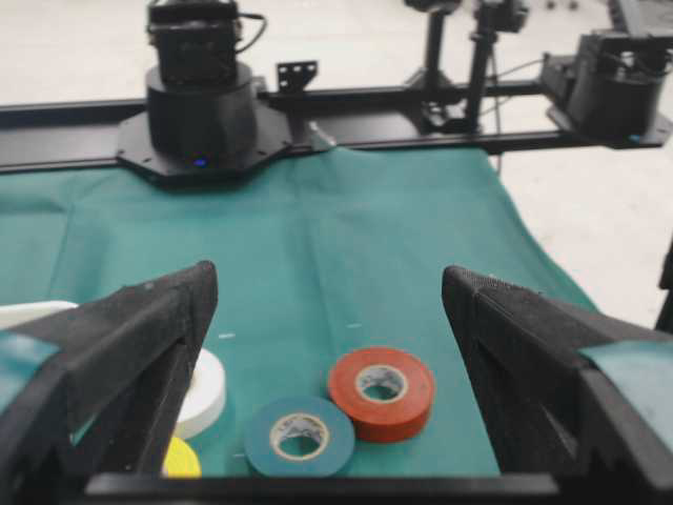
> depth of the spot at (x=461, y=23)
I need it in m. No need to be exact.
Its depth is about 3.19 metres.
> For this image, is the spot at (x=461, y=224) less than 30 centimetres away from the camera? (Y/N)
N
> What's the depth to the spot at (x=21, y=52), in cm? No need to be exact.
I'd say 318 centimetres.
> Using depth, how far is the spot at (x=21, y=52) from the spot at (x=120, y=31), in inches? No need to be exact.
Around 20 inches, point to point.
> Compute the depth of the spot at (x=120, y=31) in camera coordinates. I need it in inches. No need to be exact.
Close to 136 inches.
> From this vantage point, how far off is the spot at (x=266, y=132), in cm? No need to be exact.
I'd estimate 83 centimetres.
